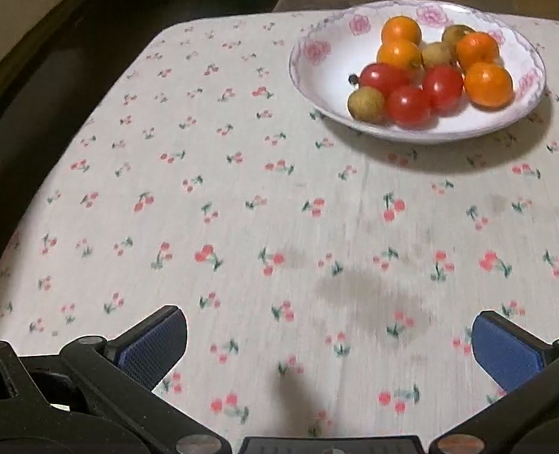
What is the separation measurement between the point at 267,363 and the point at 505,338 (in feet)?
0.419

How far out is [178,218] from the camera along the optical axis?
27.6 centimetres

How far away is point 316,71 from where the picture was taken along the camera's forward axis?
0.317m

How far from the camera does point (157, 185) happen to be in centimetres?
29.7

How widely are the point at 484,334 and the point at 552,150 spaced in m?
0.195

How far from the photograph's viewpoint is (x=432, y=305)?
0.213 metres

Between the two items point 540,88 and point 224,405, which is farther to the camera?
point 540,88

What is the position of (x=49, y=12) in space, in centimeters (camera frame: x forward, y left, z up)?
(36.6, 23.7, 20.9)

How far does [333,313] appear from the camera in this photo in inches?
8.74

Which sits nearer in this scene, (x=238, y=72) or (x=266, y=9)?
(x=238, y=72)

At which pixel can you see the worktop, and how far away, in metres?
(273, 180), 0.282 metres

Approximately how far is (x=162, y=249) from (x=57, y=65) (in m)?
0.250

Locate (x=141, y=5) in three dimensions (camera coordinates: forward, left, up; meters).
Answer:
(0.520, 0.192, 0.290)

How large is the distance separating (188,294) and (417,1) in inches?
11.91

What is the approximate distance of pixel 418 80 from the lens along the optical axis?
0.970 feet

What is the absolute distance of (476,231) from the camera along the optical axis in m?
0.232

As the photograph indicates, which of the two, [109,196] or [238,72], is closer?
[109,196]

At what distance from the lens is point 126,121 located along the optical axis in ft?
1.149

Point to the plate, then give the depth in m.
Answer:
[327,73], 0.321 m
